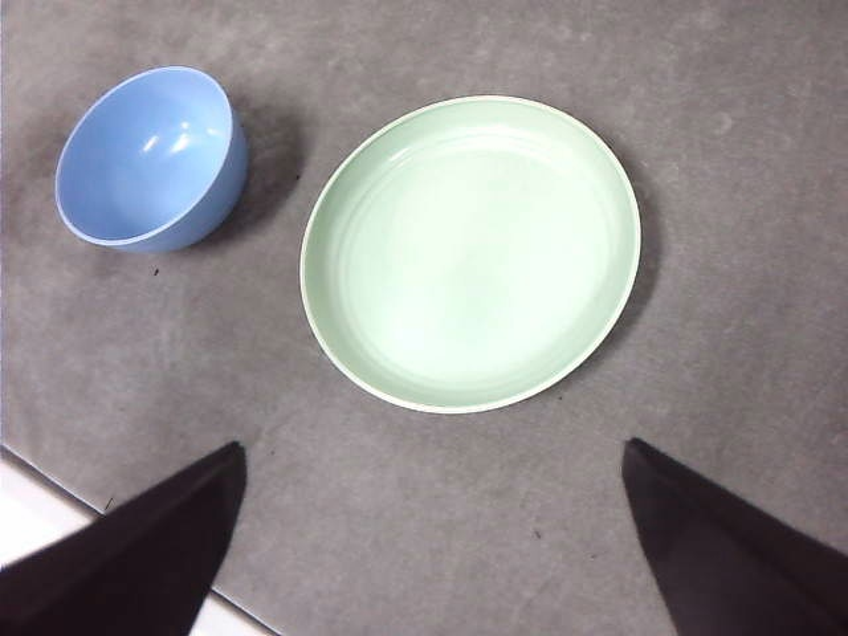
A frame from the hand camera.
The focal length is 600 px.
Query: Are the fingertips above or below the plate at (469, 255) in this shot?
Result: The fingertips appear below the plate at (469, 255) in the shot.
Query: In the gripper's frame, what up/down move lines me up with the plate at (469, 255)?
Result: The gripper should go 2.5 centimeters down.
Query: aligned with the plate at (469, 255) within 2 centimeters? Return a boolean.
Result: False
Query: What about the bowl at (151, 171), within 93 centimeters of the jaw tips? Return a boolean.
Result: True
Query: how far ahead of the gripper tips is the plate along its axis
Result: It's 25.0 centimeters.
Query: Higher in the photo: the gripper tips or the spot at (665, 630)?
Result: In the photo, the gripper tips appear higher than the spot at (665, 630).
